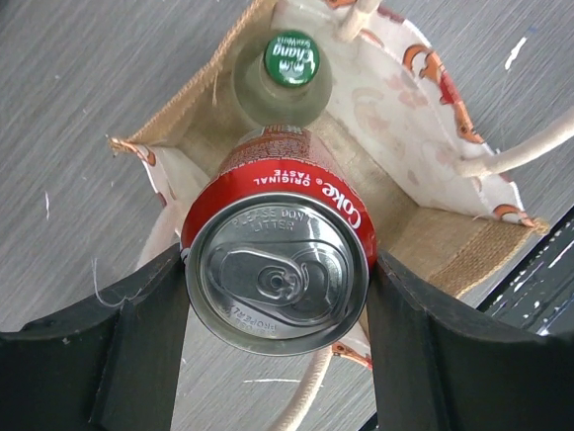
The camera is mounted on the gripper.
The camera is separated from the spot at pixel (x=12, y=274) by 0.346 m.
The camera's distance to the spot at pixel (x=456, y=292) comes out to 0.221 m.
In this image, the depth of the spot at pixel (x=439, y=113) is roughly 0.227 m.
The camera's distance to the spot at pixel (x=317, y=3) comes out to 0.204 m.
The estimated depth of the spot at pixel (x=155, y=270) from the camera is 0.112 m.
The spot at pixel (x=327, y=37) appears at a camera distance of 0.229 m.
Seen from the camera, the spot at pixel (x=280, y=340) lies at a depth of 0.119 m.
